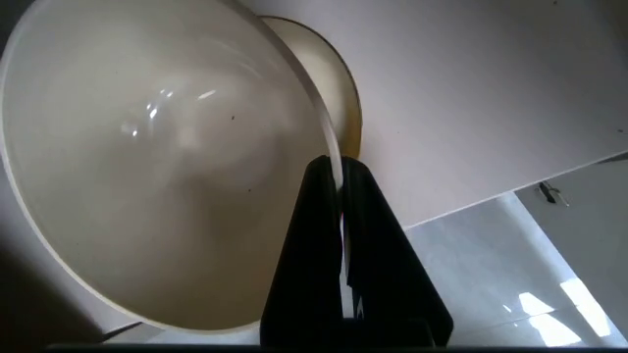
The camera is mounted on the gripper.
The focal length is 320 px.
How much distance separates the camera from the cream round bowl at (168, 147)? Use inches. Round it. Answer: Its depth is about 7 in.
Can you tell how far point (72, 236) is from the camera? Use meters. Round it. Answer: About 0.16 m from the camera.
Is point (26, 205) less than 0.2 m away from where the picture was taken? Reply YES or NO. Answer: YES
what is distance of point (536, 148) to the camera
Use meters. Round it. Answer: Around 0.17 m.
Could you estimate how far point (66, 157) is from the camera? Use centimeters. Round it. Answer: I'd say 16 cm.
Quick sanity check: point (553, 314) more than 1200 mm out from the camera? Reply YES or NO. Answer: NO
